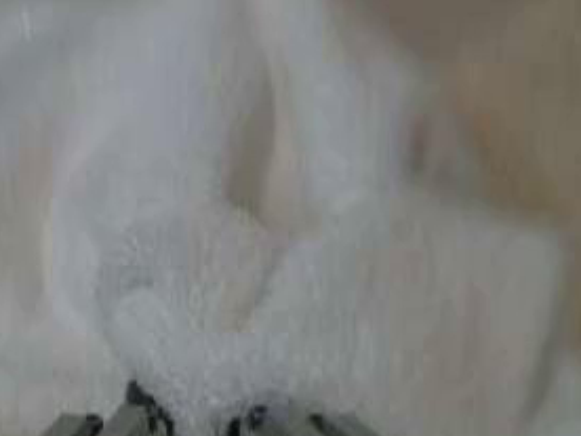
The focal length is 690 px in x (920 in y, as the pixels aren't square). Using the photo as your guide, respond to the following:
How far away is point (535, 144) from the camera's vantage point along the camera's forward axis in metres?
0.426

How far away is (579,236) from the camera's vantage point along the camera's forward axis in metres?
0.398

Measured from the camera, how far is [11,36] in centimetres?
35.8

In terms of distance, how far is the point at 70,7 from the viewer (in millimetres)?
352

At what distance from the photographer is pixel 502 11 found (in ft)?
1.501

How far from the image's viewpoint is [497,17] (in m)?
0.458

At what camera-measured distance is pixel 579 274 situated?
388 millimetres

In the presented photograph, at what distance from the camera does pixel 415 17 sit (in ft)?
1.383
